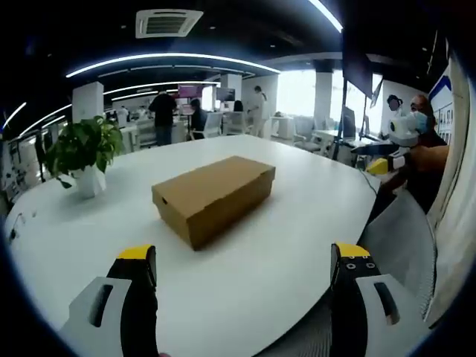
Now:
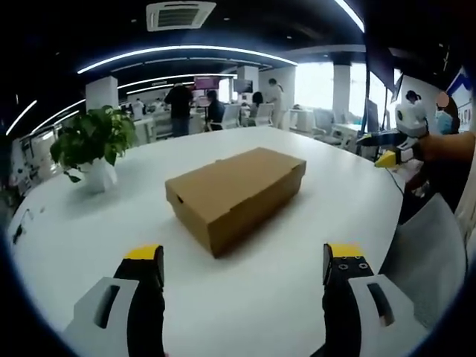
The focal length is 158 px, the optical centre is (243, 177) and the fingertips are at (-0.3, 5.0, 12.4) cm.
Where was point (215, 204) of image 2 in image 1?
[193, 203]
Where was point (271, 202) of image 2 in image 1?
[242, 203]
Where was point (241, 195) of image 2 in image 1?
[215, 196]
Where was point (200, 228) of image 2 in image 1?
[181, 225]
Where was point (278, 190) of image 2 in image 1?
[248, 193]
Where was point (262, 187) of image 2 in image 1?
[232, 189]
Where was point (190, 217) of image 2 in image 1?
[173, 217]
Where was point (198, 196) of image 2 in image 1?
[180, 197]
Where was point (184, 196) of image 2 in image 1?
[168, 198]
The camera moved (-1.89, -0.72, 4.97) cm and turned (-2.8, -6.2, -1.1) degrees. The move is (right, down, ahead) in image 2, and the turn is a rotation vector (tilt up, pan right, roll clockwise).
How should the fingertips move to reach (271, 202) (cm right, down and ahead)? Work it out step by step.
Same point in image 1: (242, 203)
Lens distortion: too large to triangulate
Depth ≈ 31.2 cm
Right of the camera ≈ 5.7 cm
Down from the camera ≈ 5.1 cm
From the fingertips = (right, down, depth) − fingertips = (5.7, 5.1, 31.2) − (-0.3, 5.0, 12.4) = (6.0, 0.1, 18.8) cm
If I closed now, would that point be between the fingertips? no
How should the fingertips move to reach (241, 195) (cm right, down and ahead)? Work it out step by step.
Same point in image 1: (215, 196)
Lens distortion: small
Without the rotation = (215, 196) rotated by (2.8, 6.2, 1.1) degrees = (232, 188)
Disparity in x = 232 − 241 = -9 px, too small to triangulate
Depth ≈ 25.0 cm
Right of the camera = (x − centre x) × depth / focal length = (241 − 243) × 25.0 / 158 = -0.3 cm
Down from the camera = (y − centre y) × depth / focal length = (195 − 177) × 25.0 / 158 = 2.8 cm
From the fingertips = (right, down, depth) − fingertips = (-0.3, 2.8, 25.0) − (-0.3, 5.0, 12.4) = (0.0, -2.2, 12.6) cm
If I closed now, would that point be between the fingertips? no
